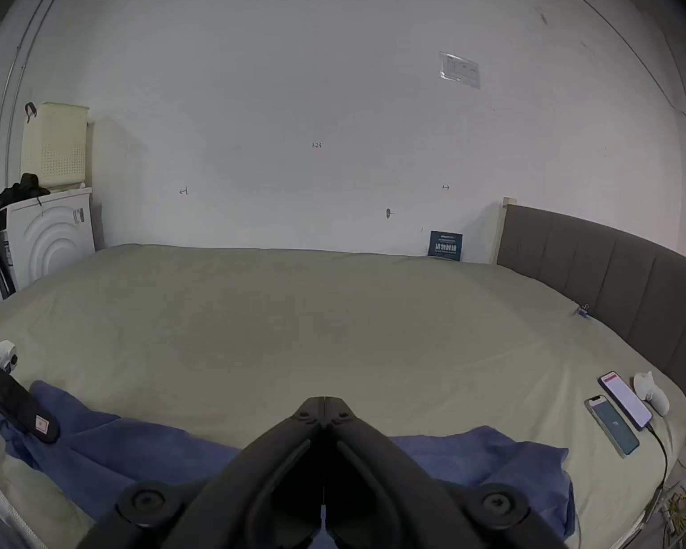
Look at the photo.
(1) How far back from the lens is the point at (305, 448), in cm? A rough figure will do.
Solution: 7 cm
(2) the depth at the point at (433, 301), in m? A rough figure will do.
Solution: 0.62 m
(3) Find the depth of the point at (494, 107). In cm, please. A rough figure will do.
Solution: 96 cm
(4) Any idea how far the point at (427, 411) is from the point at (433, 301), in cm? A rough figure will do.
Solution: 37 cm
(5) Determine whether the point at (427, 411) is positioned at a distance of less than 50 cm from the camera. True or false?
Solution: true
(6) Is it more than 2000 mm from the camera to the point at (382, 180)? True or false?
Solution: false
